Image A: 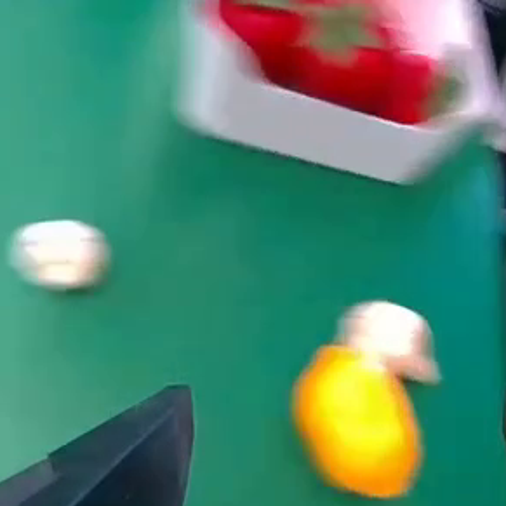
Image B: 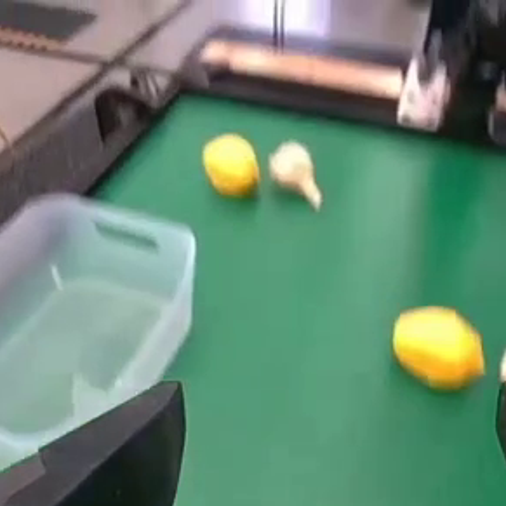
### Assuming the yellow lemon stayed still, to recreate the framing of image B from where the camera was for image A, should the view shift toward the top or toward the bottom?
Toward the bottom.

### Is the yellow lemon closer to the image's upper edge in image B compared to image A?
Yes.

